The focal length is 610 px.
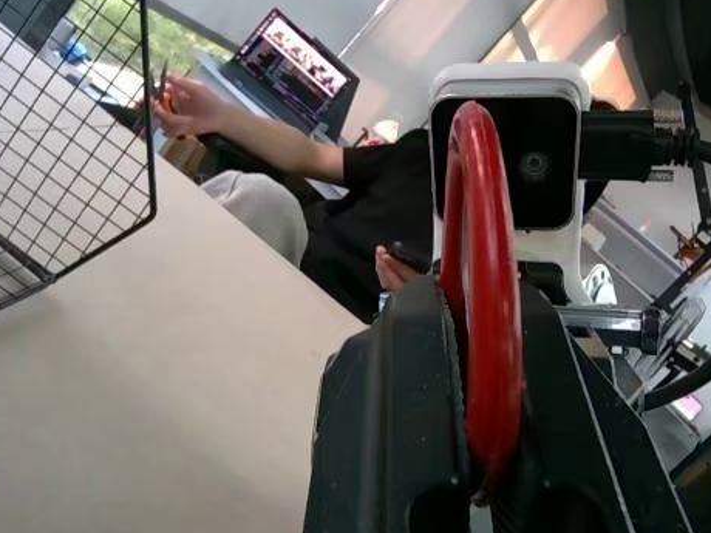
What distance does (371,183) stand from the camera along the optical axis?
1075 mm

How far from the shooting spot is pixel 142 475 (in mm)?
280

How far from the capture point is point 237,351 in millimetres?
419

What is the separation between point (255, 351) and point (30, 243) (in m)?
0.156

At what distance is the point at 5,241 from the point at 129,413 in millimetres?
127

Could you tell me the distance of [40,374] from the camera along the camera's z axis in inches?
11.44

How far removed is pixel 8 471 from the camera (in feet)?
0.789

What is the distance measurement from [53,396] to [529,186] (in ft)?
0.757

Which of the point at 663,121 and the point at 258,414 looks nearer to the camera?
the point at 663,121

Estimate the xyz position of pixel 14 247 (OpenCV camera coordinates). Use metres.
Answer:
(-0.187, -0.010, 0.352)

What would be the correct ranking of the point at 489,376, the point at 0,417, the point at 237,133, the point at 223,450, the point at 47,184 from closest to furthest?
the point at 489,376 < the point at 0,417 < the point at 223,450 < the point at 47,184 < the point at 237,133

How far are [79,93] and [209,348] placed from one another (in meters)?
0.349

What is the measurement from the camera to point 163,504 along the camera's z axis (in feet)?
0.894

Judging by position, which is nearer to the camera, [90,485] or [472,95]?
[472,95]

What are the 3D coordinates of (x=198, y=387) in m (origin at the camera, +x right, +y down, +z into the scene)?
(-0.089, 0.069, 0.361)

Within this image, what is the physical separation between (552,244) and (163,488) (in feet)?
0.668

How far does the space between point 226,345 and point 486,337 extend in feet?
1.214

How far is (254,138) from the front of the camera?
1035 mm

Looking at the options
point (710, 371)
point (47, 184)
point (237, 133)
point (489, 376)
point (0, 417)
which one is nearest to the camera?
point (489, 376)

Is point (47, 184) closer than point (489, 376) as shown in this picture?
No

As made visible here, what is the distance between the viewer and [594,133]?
16.1 cm

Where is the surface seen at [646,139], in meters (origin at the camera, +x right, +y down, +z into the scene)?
(0.078, -0.034, 0.157)

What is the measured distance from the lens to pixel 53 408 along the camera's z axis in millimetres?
279
